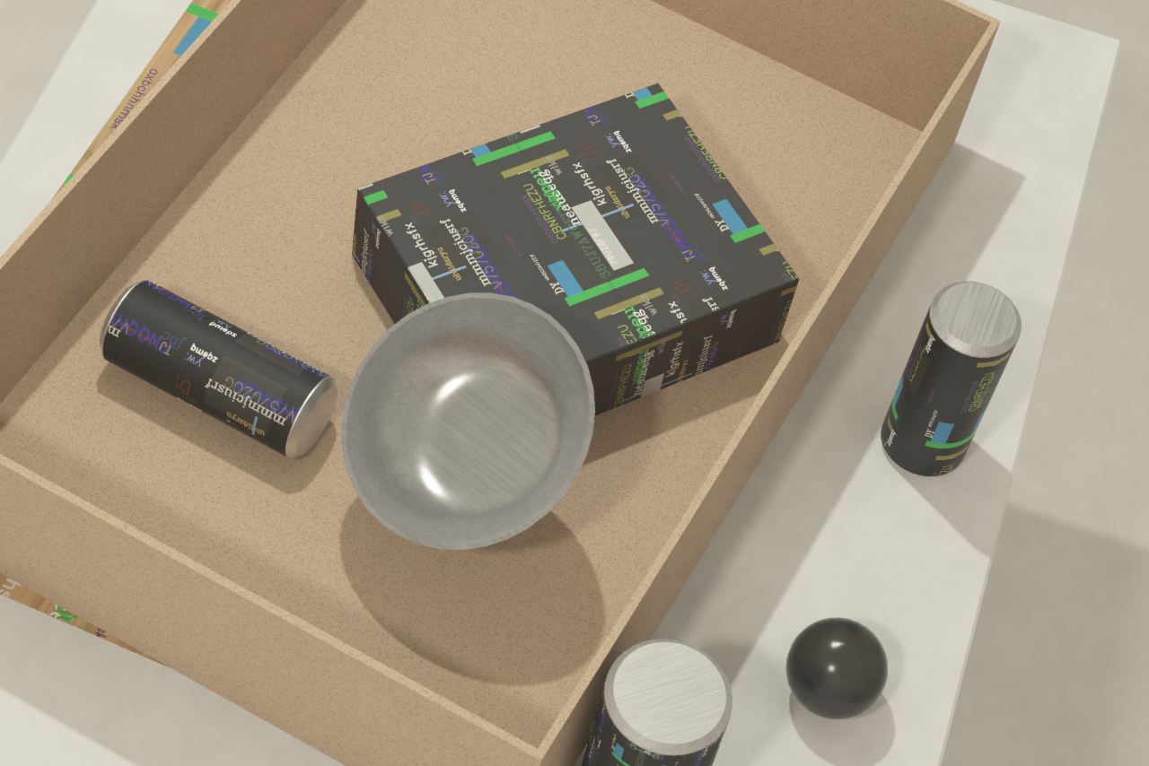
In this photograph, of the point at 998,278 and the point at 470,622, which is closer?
the point at 470,622

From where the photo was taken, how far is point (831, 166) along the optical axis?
5.477ft

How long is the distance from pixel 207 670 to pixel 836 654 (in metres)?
0.342

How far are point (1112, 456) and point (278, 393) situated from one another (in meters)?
1.098

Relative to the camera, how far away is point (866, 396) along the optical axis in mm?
1572

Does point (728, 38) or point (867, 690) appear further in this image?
point (728, 38)

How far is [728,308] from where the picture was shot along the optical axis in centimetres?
151.1

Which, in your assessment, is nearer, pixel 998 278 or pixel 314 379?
pixel 314 379

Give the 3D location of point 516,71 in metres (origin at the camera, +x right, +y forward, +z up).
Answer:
(-0.038, 1.682, 0.205)

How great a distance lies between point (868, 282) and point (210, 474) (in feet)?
1.431

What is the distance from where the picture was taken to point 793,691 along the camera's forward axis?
4.662 ft

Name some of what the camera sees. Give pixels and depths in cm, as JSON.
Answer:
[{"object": "box", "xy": [589, 242], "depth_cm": 152.3}, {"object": "bowl", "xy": [468, 421], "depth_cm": 144.7}]

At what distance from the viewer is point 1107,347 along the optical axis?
7.880 ft

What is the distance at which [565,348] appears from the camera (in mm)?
1411

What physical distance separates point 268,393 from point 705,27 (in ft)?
1.476

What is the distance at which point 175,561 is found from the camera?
1310 mm

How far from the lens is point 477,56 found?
1.686 m

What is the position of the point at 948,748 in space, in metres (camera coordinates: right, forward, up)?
(0.312, 2.138, -0.305)
